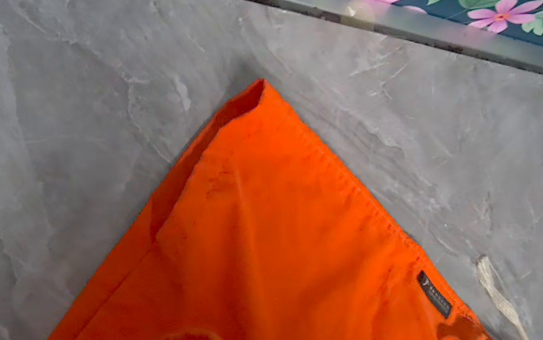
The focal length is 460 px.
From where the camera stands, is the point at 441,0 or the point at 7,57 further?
the point at 441,0

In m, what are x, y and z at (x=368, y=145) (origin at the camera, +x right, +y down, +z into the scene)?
(0.074, -0.018, 0.388)

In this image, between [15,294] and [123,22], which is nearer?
[15,294]

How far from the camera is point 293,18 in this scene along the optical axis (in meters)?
0.370

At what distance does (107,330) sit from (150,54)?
17.5 cm

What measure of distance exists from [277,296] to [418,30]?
0.890ft

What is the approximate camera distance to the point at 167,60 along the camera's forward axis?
0.317 meters

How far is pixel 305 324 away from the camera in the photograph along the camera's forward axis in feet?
1.098

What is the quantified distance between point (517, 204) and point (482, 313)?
0.102m

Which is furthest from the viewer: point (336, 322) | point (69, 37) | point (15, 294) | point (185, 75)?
point (336, 322)

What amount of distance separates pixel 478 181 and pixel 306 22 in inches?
8.10

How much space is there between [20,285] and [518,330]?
0.413 m

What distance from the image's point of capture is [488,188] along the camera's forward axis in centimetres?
44.3

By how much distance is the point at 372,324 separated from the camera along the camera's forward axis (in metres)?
0.362

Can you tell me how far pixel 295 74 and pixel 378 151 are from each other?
0.302ft

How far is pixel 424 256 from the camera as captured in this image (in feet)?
1.290

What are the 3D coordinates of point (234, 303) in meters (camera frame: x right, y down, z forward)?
(-0.028, 0.086, 0.310)

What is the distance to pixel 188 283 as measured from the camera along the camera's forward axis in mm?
297

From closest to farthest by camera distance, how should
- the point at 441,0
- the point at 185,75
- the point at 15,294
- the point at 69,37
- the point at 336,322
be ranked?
the point at 15,294, the point at 69,37, the point at 185,75, the point at 336,322, the point at 441,0

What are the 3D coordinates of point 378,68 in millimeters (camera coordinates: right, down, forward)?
(85, -79, 403)

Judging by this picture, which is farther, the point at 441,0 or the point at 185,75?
the point at 441,0

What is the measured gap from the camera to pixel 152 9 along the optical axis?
1.039 ft

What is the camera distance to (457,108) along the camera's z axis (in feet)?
1.437
